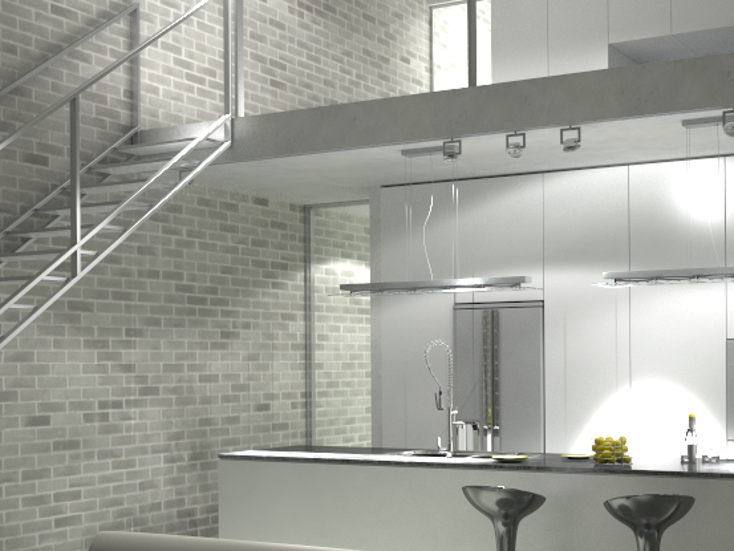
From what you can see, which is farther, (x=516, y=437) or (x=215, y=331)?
(x=215, y=331)

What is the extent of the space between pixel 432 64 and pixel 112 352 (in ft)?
18.6

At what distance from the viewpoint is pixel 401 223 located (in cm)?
941

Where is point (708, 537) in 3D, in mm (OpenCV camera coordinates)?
(1805, 1383, 6048)

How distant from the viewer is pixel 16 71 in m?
8.06

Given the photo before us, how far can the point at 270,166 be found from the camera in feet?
28.4

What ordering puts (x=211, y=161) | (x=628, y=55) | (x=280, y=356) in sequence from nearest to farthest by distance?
(x=211, y=161) < (x=280, y=356) < (x=628, y=55)

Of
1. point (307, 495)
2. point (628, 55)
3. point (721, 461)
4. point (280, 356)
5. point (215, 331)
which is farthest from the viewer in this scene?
point (628, 55)

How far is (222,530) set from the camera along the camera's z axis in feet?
25.6

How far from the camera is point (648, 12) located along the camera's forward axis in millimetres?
10636

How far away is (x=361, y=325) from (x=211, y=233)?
159cm

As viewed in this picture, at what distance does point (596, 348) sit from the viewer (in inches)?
333

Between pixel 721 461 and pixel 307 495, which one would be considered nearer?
pixel 721 461

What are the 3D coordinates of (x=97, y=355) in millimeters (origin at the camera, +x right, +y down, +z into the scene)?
(-1904, 572, 8505)

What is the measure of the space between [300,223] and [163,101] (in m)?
1.91

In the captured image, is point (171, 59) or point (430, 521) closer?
point (430, 521)

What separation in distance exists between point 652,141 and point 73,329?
414 centimetres

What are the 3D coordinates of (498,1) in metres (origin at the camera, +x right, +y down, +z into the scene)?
(1.27, -2.62, 11.46)

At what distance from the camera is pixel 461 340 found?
29.6 ft

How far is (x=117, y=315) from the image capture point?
8.69m

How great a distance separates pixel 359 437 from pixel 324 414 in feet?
1.35

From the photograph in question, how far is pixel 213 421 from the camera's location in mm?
9513

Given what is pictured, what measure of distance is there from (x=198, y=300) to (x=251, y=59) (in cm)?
218
